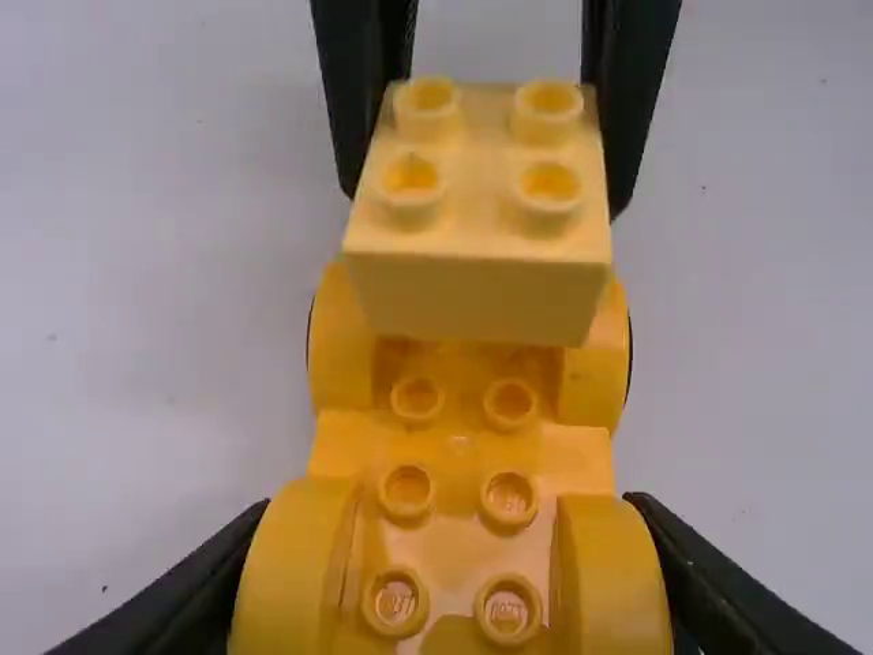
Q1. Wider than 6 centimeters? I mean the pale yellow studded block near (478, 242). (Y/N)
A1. N.

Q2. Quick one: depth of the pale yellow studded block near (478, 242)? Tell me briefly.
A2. The camera sees the pale yellow studded block near (478, 242) at a depth of 65 millimeters.

